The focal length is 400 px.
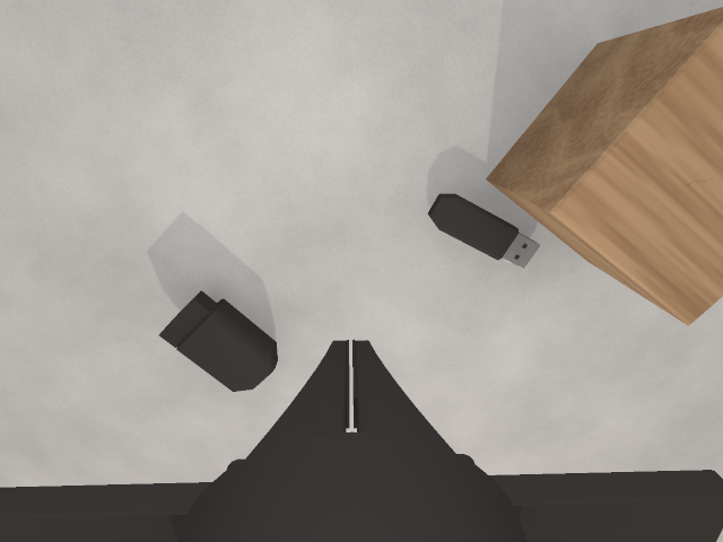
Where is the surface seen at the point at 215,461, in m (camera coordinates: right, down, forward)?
(-0.077, 0.100, 0.212)

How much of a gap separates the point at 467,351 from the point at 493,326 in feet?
0.056

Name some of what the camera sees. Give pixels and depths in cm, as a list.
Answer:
- block [679, 158]: 10.1 cm
- plug [481, 229]: 15.9 cm

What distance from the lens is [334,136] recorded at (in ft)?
0.505

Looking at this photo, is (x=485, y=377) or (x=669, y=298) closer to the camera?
(x=669, y=298)

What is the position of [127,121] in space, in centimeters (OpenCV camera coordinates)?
(-8.7, -5.6, 15.1)

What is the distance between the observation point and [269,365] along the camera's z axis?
0.569 ft

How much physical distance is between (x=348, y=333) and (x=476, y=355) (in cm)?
6.1

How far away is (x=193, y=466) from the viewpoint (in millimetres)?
214

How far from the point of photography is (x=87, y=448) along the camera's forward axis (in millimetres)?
208

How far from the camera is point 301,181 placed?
0.160m

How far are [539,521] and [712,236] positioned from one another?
9.2 cm

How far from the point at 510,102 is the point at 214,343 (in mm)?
150

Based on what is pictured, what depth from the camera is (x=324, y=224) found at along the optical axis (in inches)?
6.56

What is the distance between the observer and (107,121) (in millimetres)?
151

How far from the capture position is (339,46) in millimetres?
143
